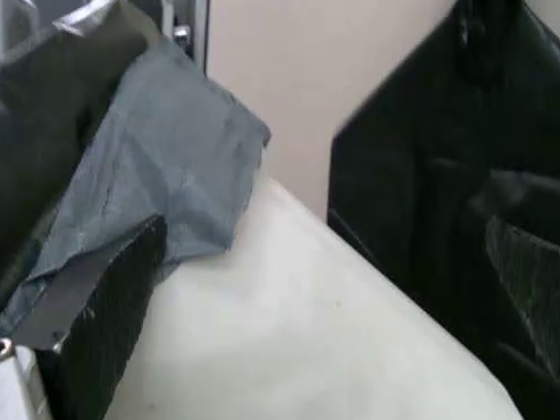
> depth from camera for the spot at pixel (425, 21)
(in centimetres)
42.1 cm
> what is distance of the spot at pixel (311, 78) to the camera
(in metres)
0.569 m
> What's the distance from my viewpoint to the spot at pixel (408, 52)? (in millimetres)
438 mm
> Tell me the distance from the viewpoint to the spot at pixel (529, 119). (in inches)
12.3 in
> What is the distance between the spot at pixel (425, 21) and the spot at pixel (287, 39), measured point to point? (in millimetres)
250 mm
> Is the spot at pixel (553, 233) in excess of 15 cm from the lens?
Yes
